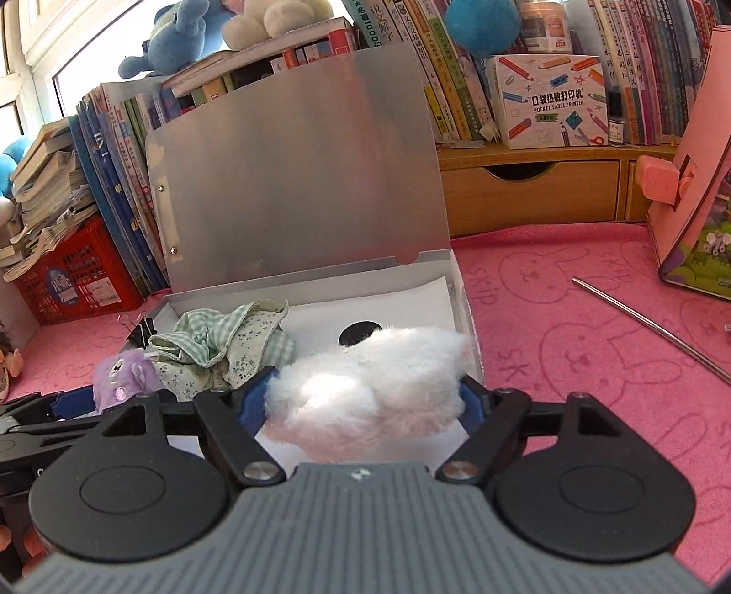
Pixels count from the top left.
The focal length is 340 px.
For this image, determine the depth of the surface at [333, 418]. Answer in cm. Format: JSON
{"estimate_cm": 10.3}
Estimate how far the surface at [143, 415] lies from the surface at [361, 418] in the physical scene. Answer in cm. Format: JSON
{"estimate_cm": 6.8}
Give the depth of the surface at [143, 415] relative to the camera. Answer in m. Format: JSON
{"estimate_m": 0.076}
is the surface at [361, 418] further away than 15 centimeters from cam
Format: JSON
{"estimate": false}
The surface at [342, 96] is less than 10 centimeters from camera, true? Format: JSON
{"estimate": false}
